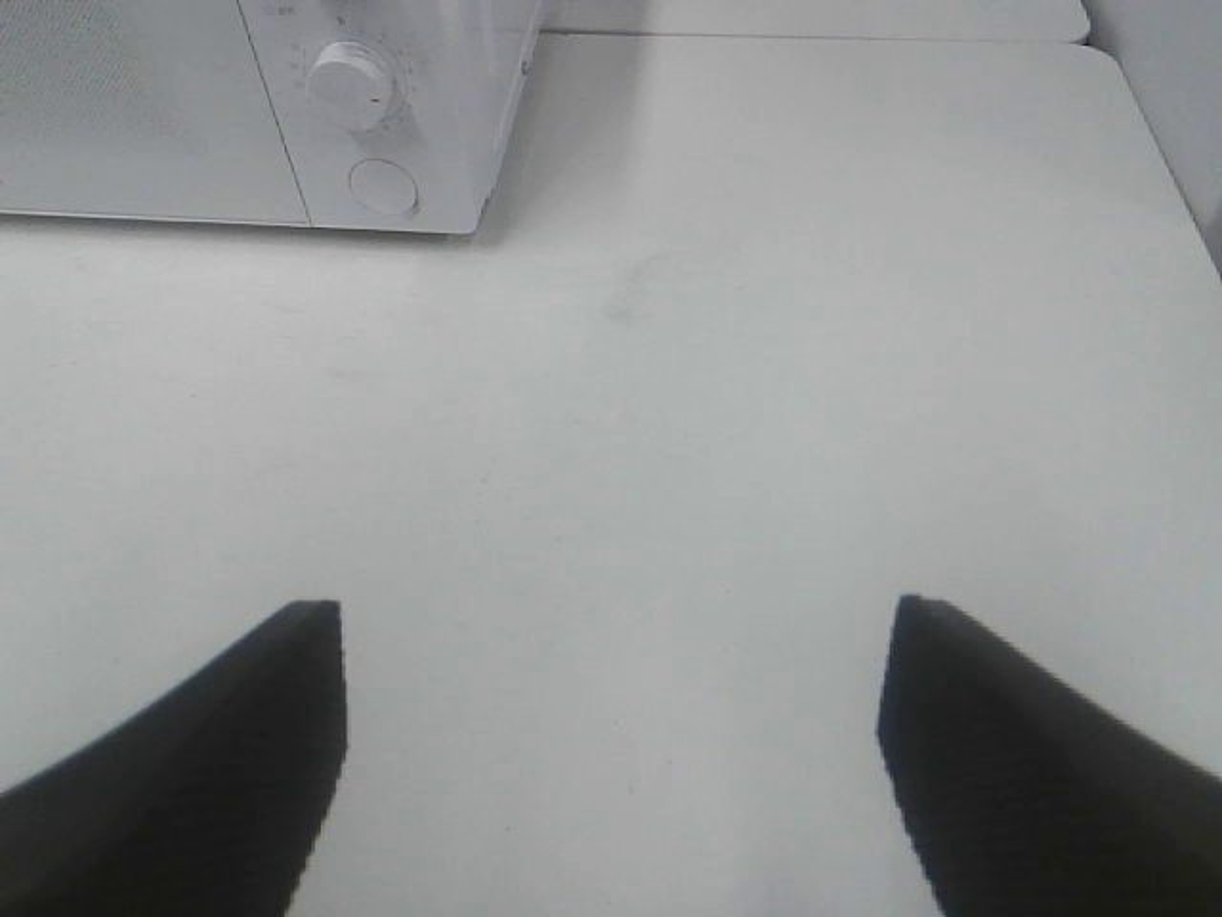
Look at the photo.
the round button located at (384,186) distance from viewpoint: 50.5 cm
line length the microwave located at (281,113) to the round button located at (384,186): 6.0 cm
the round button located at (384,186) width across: 3.6 cm
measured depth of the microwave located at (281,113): 47.8 cm
